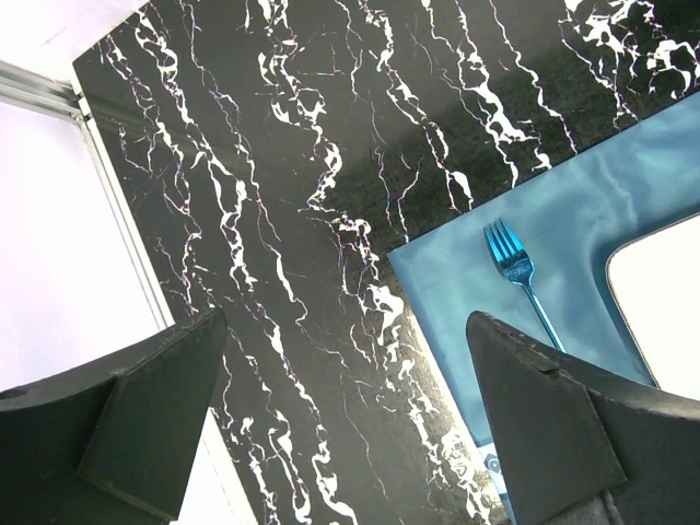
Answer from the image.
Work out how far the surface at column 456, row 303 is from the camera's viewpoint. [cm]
38.9
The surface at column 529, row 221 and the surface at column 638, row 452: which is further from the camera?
surface at column 529, row 221
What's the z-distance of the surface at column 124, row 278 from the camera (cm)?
52.0
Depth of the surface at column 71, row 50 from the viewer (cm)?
49.5
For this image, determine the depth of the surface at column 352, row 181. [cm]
41.3
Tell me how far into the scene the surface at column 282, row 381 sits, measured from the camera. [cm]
44.6
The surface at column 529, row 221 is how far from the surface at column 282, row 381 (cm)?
28.7
